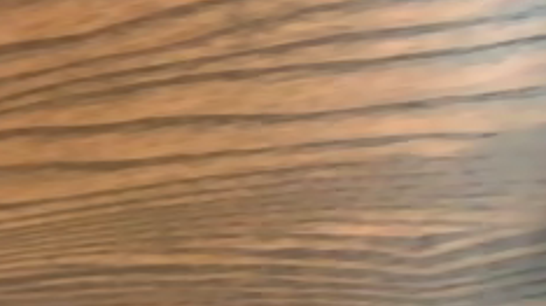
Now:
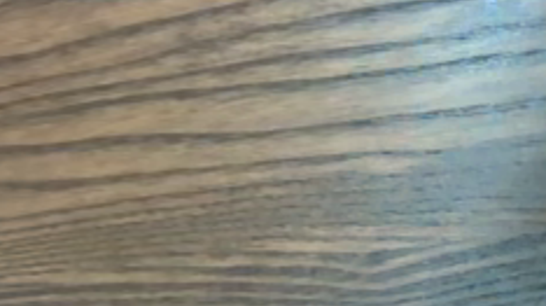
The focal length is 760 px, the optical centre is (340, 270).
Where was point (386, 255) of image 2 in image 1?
[435, 240]
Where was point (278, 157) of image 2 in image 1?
[328, 139]
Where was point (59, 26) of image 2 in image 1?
[110, 7]
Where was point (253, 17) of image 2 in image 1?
out of view
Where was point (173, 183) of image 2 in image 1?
[222, 165]
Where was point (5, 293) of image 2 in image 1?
[52, 273]
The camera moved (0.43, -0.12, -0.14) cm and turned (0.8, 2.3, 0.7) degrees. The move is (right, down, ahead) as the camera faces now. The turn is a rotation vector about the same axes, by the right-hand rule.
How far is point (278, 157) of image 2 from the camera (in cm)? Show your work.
In image 1: (328, 139)
Lens distortion: small
With the camera's turn undone = (328, 139) rotated by (-0.8, -2.3, -0.7) degrees = (296, 150)
Parallax in x = 296 - 278 = 18 px
Pixels from centre = 296 - 340 = -44 px
Depth = (focal length * move right - pixels from centre * move ahead) / parallax = (760 * 0.43 - (-44) * (-0.14)) / 18 = (326.8 - 6.16) / 18 = 320.64 / 18 = 17.8 cm
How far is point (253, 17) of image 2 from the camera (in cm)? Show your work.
In image 1: out of view, so can't triangulate
Depth ~ 16.2 cm
